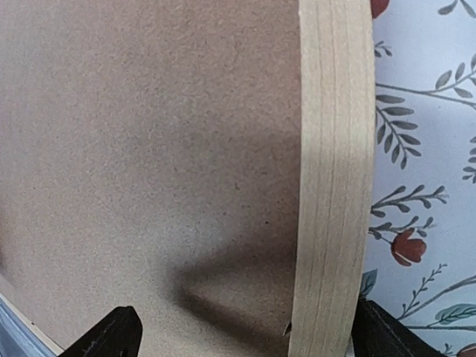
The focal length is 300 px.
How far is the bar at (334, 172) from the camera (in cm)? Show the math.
True span ≈ 1.9 cm
Edges: (300, 172), (372, 174)
Span in the image = √((372 - 300)² + (174 - 172)²) = 72 px
Depth = focal length · true span / span in the image = 300 · 1.9 / 72 = 7.9 cm
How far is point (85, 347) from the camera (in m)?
0.063
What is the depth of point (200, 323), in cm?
11.2
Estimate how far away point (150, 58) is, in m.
0.106
